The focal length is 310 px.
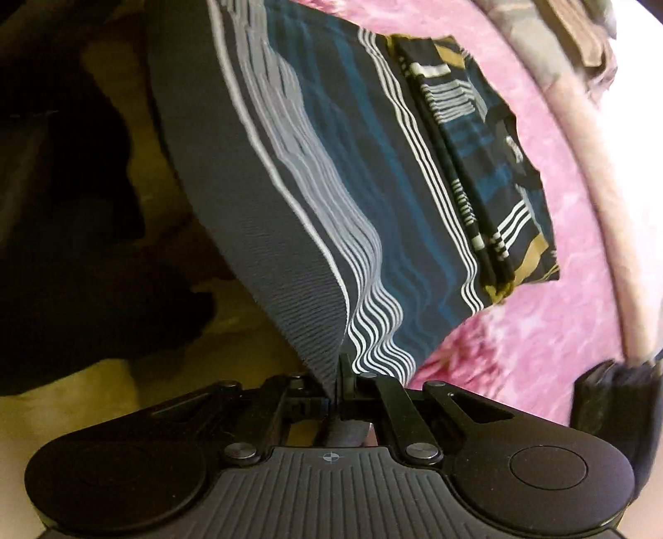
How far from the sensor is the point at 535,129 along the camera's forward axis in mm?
502

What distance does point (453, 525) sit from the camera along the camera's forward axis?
0.119 ft

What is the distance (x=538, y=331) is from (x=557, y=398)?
0.589 feet

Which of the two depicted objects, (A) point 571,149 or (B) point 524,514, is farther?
(A) point 571,149

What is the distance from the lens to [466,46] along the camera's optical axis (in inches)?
18.08

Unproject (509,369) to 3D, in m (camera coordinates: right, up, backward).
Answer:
(0.292, -0.135, -0.428)

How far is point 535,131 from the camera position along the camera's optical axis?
1.643ft

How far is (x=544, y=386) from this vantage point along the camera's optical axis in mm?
461

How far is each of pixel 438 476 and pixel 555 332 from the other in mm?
595

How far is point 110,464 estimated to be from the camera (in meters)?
0.044

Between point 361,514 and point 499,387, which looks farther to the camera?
point 499,387

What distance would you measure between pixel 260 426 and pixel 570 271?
26.74 inches

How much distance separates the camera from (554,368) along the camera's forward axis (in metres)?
0.473

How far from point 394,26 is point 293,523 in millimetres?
636

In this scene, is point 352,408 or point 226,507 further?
point 352,408

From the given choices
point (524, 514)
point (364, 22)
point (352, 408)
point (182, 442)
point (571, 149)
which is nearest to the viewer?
point (524, 514)

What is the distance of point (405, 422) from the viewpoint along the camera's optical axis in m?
0.067

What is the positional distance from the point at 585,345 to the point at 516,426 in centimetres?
71.2

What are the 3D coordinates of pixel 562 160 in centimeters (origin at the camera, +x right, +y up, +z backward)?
(54.6, 29.4, -52.8)

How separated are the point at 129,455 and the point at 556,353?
2.145 feet

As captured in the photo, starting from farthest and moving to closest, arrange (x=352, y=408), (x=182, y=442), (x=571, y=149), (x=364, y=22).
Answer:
(x=571, y=149) → (x=364, y=22) → (x=352, y=408) → (x=182, y=442)

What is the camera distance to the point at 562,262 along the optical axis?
1.615ft

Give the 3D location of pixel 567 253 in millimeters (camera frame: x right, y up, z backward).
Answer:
(492, 68, -500)
